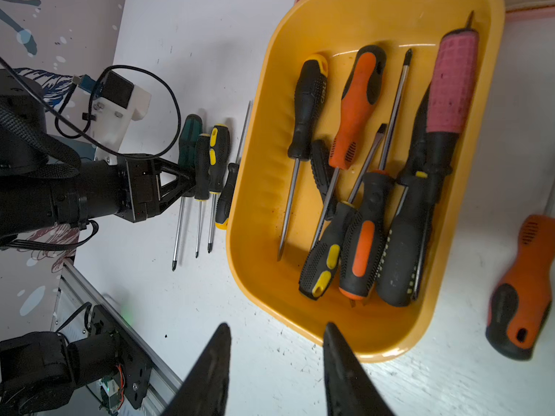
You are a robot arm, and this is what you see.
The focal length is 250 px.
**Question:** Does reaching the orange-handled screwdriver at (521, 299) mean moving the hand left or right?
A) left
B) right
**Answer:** B

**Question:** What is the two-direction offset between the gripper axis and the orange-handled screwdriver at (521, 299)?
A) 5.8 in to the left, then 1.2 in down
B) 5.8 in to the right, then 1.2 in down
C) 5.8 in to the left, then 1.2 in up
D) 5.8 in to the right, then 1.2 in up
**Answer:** B

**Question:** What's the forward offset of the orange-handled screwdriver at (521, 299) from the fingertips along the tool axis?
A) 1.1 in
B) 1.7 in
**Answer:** B

